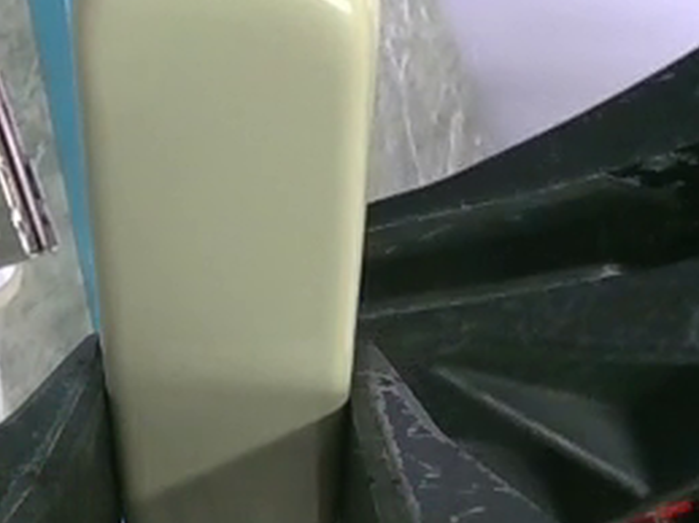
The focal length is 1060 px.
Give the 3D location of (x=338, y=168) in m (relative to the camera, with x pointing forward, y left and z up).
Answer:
(0.102, 0.001, 0.009)

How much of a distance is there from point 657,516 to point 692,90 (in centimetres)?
7.5

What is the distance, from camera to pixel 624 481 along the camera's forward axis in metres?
0.181

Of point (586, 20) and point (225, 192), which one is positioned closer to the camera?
point (225, 192)

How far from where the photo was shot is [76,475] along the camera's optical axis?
4.02 inches

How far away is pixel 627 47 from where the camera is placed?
74.8cm

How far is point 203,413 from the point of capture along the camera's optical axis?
0.387ft

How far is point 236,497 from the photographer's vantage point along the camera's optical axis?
124mm

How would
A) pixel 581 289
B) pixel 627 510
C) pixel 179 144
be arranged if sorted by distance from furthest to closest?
1. pixel 627 510
2. pixel 581 289
3. pixel 179 144

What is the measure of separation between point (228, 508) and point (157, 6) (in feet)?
0.204

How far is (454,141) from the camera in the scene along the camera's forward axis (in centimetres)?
72.0

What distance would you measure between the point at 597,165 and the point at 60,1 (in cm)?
27.5

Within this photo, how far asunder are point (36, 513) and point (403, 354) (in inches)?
3.20

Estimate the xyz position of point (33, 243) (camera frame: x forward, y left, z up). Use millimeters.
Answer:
(334, 101, 6)

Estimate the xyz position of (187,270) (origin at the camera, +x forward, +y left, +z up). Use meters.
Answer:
(0.108, 0.017, -0.001)

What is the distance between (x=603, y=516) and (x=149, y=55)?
0.125m

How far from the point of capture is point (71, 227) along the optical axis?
0.389 meters

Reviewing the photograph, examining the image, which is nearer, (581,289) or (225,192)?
(225,192)

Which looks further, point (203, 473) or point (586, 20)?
point (586, 20)

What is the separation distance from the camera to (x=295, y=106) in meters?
0.098

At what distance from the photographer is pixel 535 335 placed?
0.157m

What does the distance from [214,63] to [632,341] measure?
0.277 feet

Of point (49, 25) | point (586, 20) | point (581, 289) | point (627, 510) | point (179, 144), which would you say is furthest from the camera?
point (586, 20)
